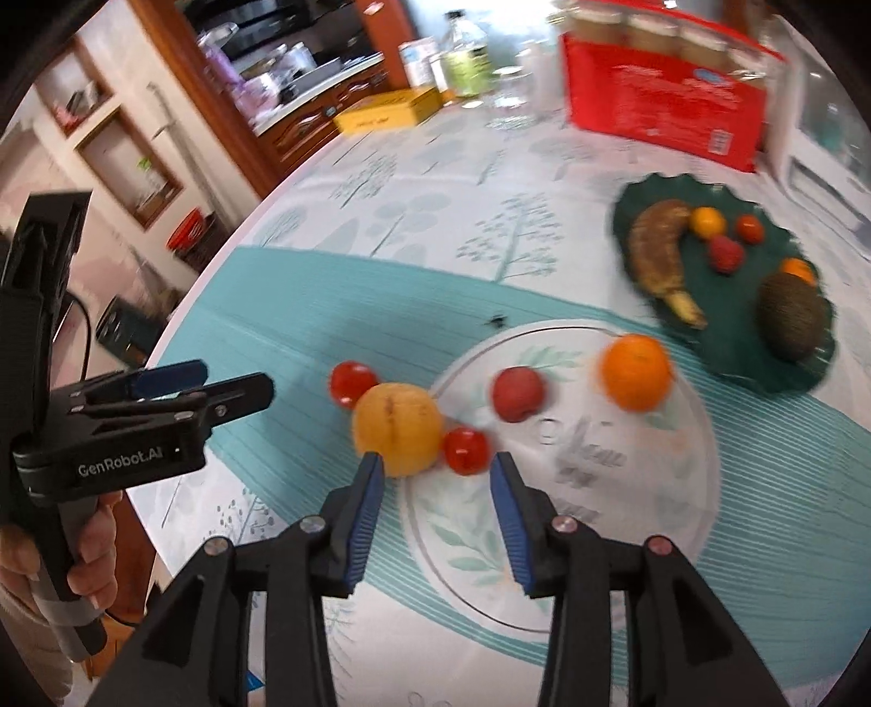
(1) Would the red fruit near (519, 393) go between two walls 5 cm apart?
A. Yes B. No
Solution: A.
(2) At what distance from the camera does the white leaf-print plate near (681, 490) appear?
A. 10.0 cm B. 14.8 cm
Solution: B.
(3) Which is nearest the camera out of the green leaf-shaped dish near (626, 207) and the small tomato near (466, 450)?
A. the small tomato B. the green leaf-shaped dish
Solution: A.
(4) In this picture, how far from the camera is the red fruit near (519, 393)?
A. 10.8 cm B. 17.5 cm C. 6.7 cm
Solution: B.
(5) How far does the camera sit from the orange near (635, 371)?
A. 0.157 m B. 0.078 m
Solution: A.
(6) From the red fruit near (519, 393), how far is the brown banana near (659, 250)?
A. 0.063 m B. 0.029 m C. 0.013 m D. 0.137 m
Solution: D.
